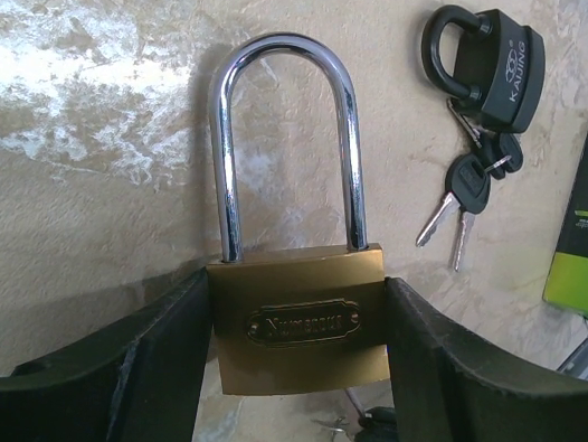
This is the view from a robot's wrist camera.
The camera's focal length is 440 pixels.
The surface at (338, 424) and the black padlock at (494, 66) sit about 8 inches from each other.
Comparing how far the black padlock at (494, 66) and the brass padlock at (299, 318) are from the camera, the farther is the black padlock.
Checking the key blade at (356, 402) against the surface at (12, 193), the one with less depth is the surface at (12, 193).
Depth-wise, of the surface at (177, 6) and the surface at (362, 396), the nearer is the surface at (177, 6).
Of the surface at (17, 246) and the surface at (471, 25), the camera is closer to the surface at (17, 246).
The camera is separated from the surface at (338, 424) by 8 inches.
